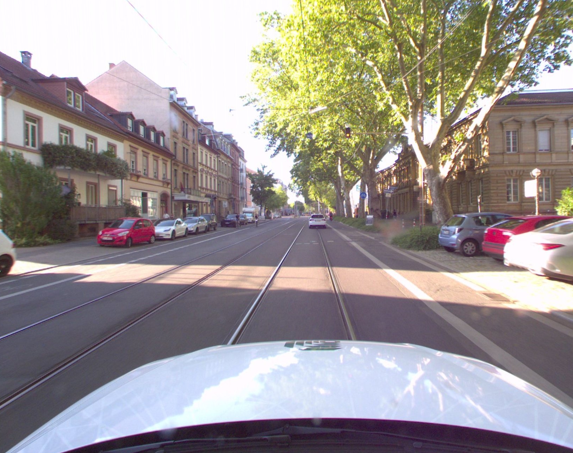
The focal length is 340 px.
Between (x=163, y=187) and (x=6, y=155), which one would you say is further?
(x=163, y=187)

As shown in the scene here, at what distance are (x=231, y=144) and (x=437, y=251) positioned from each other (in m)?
64.4

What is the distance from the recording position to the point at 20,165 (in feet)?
57.9

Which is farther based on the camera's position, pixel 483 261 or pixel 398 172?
pixel 398 172

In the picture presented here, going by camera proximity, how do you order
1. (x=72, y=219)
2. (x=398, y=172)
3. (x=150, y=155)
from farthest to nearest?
(x=398, y=172)
(x=150, y=155)
(x=72, y=219)

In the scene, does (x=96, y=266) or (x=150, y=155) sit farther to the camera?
(x=150, y=155)

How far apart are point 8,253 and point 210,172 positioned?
1848 inches

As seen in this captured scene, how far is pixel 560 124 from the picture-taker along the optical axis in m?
27.6

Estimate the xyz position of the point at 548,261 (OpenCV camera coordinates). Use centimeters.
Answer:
(523, 68, 653)

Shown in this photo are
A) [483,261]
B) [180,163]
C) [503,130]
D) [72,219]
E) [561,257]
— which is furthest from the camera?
[180,163]

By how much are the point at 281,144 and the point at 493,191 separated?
21.0 meters

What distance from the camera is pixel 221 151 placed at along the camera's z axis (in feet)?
205

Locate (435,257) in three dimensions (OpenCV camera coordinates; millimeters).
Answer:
(5080, 1044, 11353)

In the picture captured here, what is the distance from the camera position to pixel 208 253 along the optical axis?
45.2 ft

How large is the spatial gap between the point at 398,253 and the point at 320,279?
5911mm

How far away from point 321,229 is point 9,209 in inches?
812

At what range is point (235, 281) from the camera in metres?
7.79

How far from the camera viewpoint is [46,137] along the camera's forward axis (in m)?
21.1

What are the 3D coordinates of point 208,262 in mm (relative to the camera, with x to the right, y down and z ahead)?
(-2392, 1107, 10933)

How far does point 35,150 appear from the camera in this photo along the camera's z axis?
20.4 m

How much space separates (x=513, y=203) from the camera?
28.5 metres

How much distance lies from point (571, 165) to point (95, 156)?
37.4m

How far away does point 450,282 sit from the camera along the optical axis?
7.46 meters
